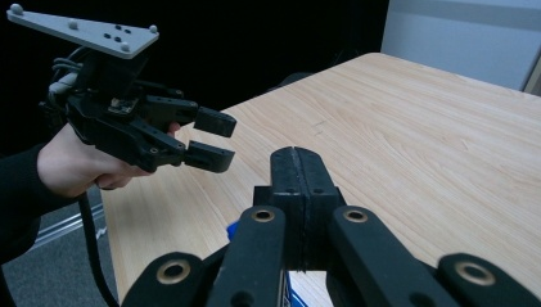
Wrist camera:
What is the depth value of the spot at (361, 22)?

131.8 cm

What is the depth value of the spot at (378, 35)?

141.1 cm

What is the depth value of the spot at (67, 203)?

27.5 cm

What is the depth value of the spot at (440, 245)?

25.1 cm

What is the depth value of the spot at (61, 143)?

24.1 cm

What is the depth value of the spot at (455, 184)?

30.4 cm

